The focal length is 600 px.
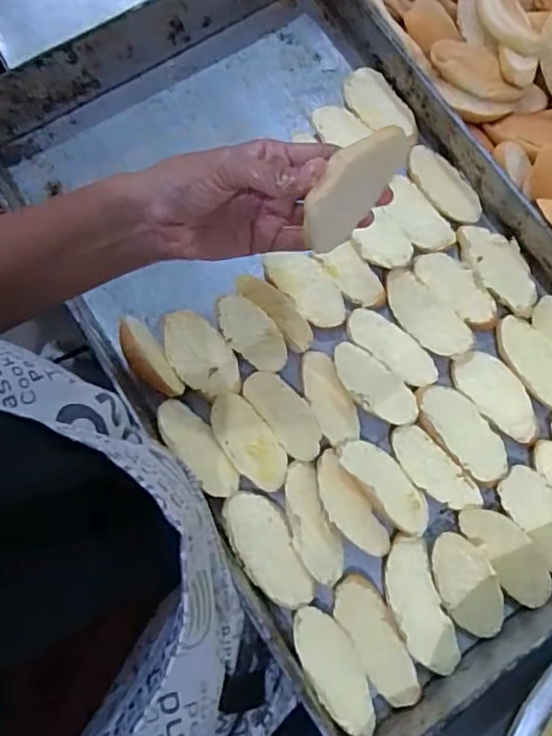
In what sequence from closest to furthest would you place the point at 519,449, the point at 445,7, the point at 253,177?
the point at 253,177 < the point at 519,449 < the point at 445,7

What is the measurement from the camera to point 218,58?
600 mm

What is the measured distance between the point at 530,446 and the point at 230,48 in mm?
480

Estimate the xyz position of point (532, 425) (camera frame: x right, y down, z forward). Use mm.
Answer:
(215, 47, 477)

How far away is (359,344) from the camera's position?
507 millimetres

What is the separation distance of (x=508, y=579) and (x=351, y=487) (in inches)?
5.47

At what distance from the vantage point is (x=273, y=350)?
507mm

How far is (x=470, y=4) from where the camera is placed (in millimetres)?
533

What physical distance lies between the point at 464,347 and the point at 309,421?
0.144 m

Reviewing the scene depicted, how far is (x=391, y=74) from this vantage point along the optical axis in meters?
0.542

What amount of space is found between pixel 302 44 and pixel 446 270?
280mm

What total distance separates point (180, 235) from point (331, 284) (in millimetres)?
183

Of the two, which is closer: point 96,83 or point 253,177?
point 253,177

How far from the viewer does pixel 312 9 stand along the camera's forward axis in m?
0.592

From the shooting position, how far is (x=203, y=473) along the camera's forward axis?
0.482 meters

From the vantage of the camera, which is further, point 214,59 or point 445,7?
point 214,59

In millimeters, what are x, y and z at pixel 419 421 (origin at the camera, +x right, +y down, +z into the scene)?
(121, 44, 486)

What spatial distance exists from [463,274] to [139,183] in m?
0.290

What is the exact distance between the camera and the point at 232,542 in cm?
47.2

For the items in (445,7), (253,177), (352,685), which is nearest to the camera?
(253,177)

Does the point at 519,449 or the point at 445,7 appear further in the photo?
the point at 445,7

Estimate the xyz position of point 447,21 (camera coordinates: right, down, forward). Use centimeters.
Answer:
(16.1, -32.4, 53.3)

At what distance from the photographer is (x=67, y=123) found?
595 millimetres
